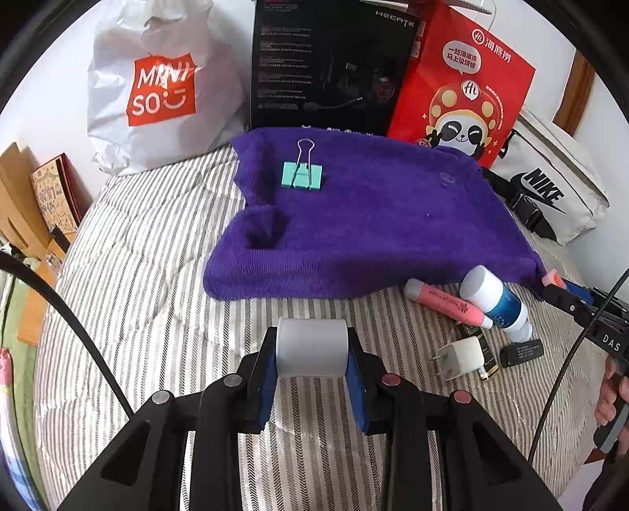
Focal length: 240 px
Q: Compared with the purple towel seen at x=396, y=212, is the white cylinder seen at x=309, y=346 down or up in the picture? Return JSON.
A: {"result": "down"}
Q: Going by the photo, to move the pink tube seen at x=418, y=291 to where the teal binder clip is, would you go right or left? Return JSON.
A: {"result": "left"}
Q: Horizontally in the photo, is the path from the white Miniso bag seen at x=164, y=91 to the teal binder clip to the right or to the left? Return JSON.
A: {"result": "right"}
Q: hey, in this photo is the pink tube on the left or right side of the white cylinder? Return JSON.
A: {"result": "right"}
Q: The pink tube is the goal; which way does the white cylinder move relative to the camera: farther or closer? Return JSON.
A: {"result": "farther"}
